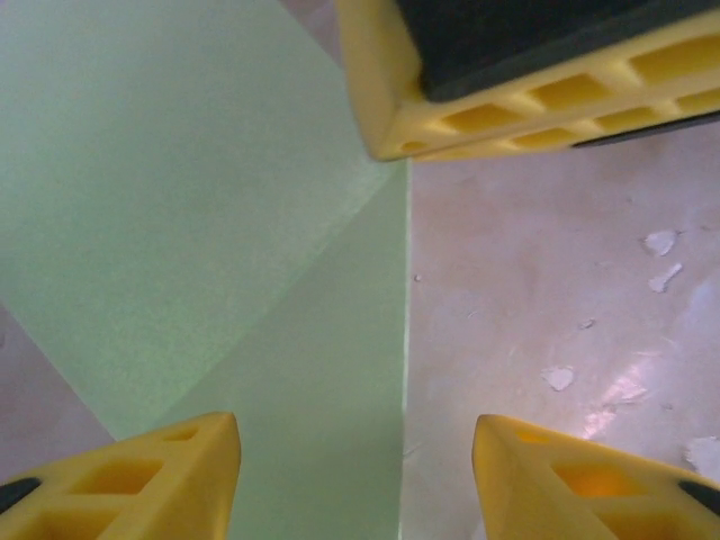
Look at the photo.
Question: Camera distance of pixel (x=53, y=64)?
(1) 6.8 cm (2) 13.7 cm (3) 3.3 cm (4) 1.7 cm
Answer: (2)

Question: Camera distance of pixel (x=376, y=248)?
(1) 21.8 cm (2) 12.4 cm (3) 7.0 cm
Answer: (2)

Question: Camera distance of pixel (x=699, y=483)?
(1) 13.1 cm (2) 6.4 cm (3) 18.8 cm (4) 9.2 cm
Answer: (2)

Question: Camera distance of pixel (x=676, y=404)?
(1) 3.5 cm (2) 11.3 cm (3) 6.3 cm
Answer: (2)

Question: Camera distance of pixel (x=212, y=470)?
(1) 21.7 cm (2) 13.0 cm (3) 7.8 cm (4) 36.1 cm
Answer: (3)

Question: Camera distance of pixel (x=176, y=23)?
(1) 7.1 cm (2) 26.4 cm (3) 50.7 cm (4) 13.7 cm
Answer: (4)

